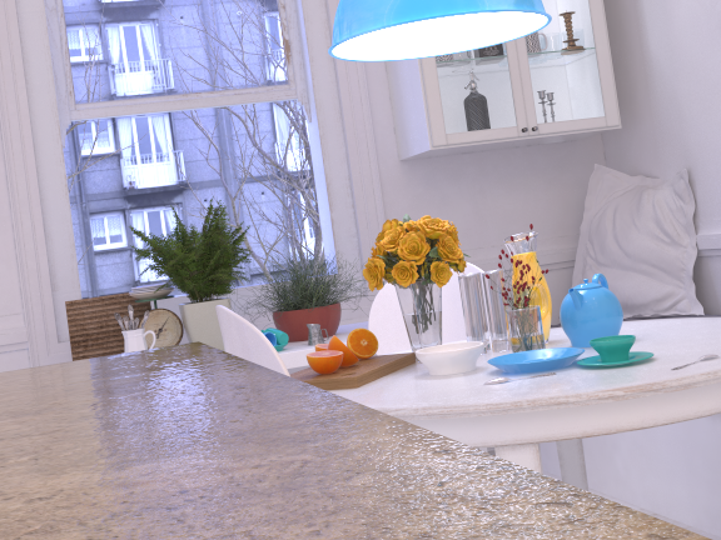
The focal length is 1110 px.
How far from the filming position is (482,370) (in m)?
2.32

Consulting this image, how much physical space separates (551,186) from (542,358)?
255 cm

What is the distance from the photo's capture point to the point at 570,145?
4.80m

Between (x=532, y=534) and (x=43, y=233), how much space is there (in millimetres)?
4077

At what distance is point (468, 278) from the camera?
259cm

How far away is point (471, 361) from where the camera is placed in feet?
7.63

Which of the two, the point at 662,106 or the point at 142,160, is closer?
the point at 662,106

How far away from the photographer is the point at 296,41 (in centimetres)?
461

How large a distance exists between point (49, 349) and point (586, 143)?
240 cm

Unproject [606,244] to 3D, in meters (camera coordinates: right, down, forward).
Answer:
(0.99, -0.10, 4.47)

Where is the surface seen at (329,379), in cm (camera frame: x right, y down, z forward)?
(-6, 23, 233)

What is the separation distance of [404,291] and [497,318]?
0.22m

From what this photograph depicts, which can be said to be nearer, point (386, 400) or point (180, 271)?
point (386, 400)

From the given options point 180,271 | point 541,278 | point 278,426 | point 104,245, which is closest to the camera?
point 278,426

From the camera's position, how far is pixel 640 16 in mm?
4407

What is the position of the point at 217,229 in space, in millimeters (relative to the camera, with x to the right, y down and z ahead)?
(-487, -139, 3763)

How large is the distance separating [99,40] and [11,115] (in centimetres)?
50

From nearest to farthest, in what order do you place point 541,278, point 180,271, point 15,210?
point 541,278, point 180,271, point 15,210

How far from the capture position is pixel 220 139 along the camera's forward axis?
7.74m

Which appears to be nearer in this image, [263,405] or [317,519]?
[317,519]

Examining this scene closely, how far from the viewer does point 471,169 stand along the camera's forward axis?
15.3 ft

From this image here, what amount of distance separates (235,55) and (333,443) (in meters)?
4.19

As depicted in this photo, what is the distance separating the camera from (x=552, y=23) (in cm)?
435
